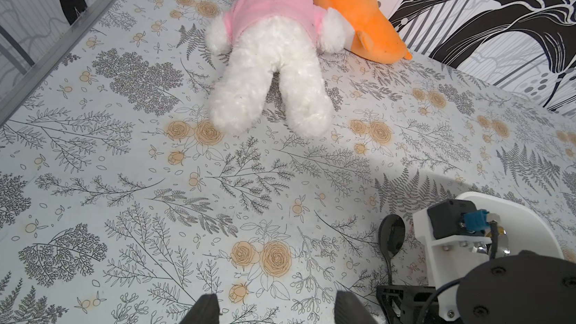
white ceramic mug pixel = can't see any white ceramic mug
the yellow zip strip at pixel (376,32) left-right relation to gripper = not found
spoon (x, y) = (391,236)
